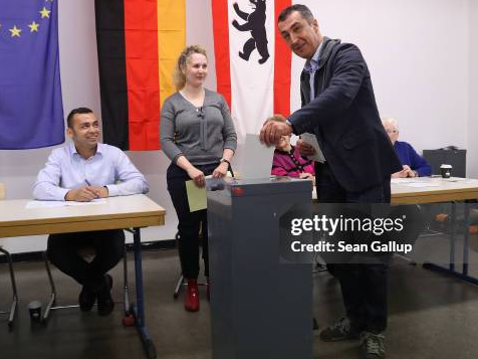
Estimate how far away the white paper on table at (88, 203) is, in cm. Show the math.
Opposite edges: (63, 204), (107, 200)
Physical span ≈ 20.9 cm
Span in pixels = √((107 - 63)² + (204 - 200)²) = 44 px
Focal length ≈ 420 px
Distance = focal length × physical span / span in pixels = 420 × 20.9 / 44 = 199.5 cm
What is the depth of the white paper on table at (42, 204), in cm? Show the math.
Opposite edges: (25, 204), (64, 204)
Physical span ≈ 18.8 cm
Span in pixels = 64 - 25 = 39 px
Distance = focal length × physical span / span in pixels = 420 × 18.8 / 39 = 202.5 cm
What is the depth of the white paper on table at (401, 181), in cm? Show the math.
Opposite edges: (390, 180), (411, 181)
Physical span ≈ 14.9 cm
Span in pixels = √((411 - 390)² + (181 - 180)²) = 21 px
Distance = focal length × physical span / span in pixels = 420 × 14.9 / 21 = 298.0 cm
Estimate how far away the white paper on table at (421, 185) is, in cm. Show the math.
Opposite edges: (402, 184), (440, 184)
Physical span ≈ 23.5 cm
Span in pixels = 440 - 402 = 38 px
Distance = focal length × physical span / span in pixels = 420 × 23.5 / 38 = 259.7 cm
